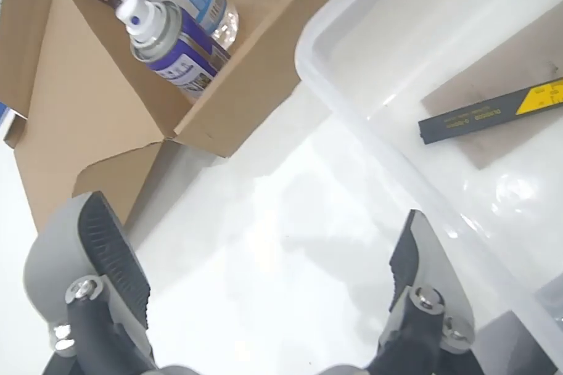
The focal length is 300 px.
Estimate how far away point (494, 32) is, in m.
0.180
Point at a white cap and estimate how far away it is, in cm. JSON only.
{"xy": [142, 16], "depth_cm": 16.8}
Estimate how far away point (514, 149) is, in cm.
16.8
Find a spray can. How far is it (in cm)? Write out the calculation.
Location: (167, 39)
Endpoints: (147, 65), (188, 14)
Size in the image = √((188 - 147)² + (65 - 14)²) = 65 px
Real size ≈ 4.1 cm
Distance = focal length × real size / size in the image = 300 × 4.1 / 65 = 18.9 cm
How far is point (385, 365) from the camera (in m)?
0.068
